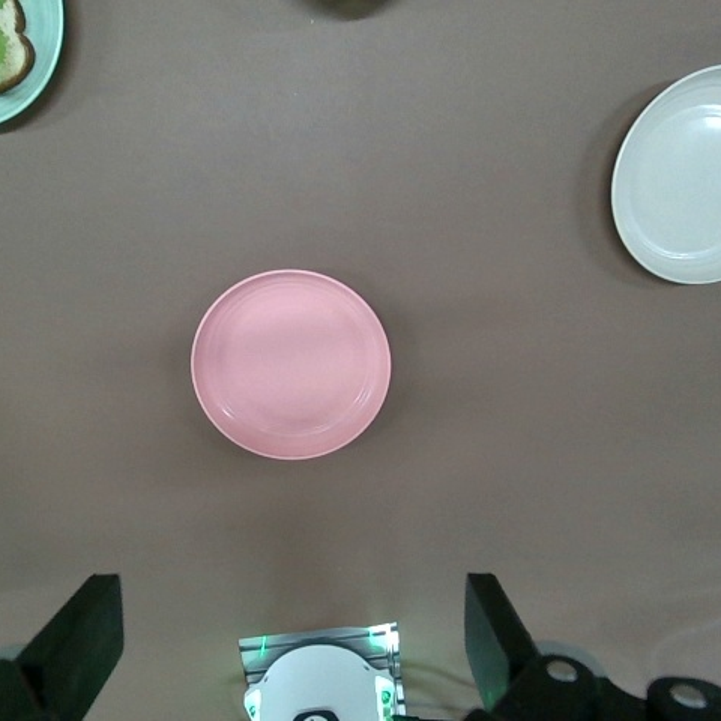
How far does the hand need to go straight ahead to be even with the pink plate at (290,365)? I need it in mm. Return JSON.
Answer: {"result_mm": 441}
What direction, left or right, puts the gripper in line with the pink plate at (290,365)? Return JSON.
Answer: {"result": "left"}
